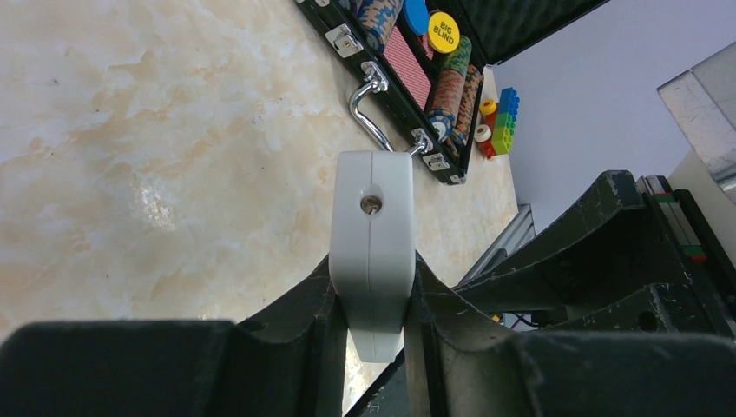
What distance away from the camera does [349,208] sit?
97mm

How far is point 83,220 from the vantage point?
193 millimetres

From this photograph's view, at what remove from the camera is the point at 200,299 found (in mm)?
238

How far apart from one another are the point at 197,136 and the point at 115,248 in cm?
8.5

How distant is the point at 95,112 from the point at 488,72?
64.2 centimetres

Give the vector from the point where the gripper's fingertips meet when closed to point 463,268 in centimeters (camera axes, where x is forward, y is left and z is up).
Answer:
(39.6, -12.9, -6.7)

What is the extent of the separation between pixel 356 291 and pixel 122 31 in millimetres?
219

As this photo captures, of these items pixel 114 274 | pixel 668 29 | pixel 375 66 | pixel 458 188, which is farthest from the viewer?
pixel 668 29

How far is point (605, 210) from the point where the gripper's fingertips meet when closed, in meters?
0.097

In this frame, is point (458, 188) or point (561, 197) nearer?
point (458, 188)

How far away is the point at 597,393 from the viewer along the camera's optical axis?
0.039m

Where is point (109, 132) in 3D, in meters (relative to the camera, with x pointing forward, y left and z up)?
(0.205, 0.146, 0.042)

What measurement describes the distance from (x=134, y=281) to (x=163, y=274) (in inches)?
0.61

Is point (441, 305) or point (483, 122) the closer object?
point (441, 305)

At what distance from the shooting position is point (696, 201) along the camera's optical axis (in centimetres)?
14.1

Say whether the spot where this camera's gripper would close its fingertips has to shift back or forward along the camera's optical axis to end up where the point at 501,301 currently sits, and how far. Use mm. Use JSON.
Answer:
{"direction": "forward", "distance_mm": 61}

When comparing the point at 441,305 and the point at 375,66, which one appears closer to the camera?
the point at 441,305

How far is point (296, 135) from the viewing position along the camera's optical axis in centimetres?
31.2

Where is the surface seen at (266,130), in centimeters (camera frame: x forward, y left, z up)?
(28.8, 8.3, 6.0)

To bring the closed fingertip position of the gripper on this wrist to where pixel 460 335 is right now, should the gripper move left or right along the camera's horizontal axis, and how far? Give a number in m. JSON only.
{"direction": "right", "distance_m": 0.018}

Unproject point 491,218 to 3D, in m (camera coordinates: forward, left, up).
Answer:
(0.652, -0.204, -0.017)

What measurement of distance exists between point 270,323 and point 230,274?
7.57 inches

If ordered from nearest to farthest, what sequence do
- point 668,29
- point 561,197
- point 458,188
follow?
1. point 458,188
2. point 668,29
3. point 561,197

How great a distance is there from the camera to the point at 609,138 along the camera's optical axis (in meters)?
0.697

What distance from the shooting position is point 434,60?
479 millimetres

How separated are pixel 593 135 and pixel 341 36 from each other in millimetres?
591

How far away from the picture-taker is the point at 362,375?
1.165 feet
